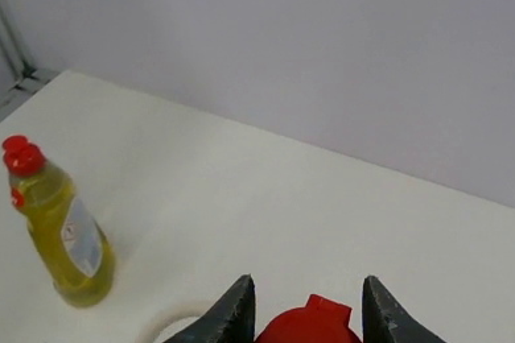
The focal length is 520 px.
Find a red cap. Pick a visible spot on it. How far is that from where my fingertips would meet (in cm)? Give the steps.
Where the fingertips would meet: at (309, 284), depth ≈ 14.9 cm
Red cap: at (24, 157), depth ≈ 43.0 cm
Ahead = object depth - fingertip depth = 43.0 - 14.9 = 28.1 cm
Right of the fingertips ≈ -24.6 cm
Down from the fingertips ≈ -6.8 cm
Straight-line distance = √(ahead² + right² + down²) = √(28.1² + (-24.6)² + (-6.8)²) = 38.0 cm
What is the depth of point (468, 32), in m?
0.523
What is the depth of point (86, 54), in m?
0.780
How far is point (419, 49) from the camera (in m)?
0.559
